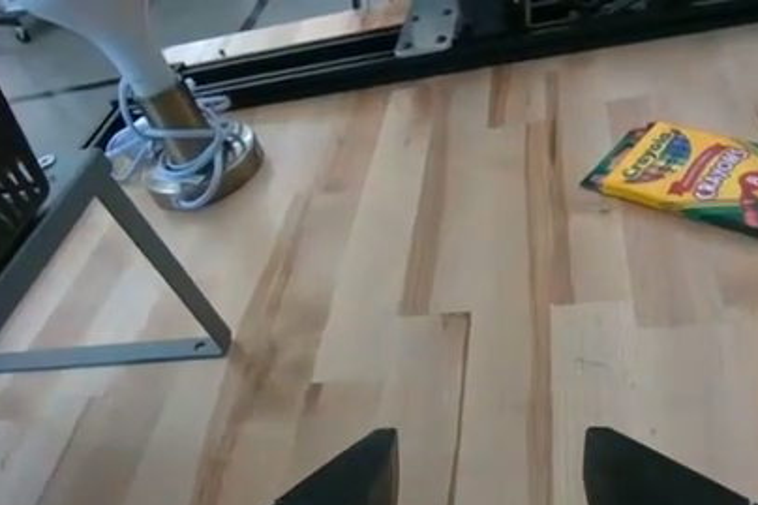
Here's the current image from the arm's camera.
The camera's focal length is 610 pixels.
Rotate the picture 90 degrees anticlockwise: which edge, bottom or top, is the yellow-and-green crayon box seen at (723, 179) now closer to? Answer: top
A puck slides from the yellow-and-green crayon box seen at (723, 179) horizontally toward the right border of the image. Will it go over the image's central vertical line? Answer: no
